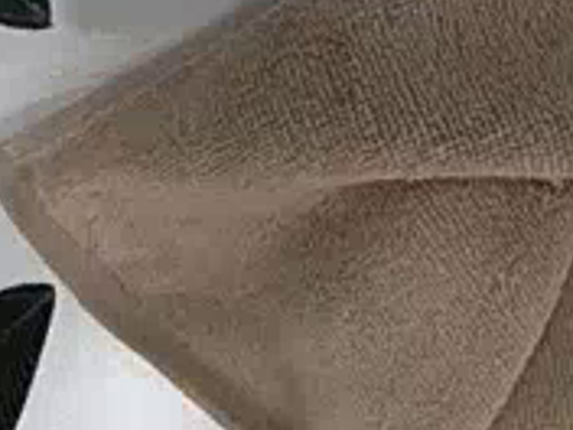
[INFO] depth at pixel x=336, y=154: 19 centimetres
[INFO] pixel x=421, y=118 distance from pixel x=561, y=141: 4 centimetres
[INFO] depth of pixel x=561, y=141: 19 centimetres
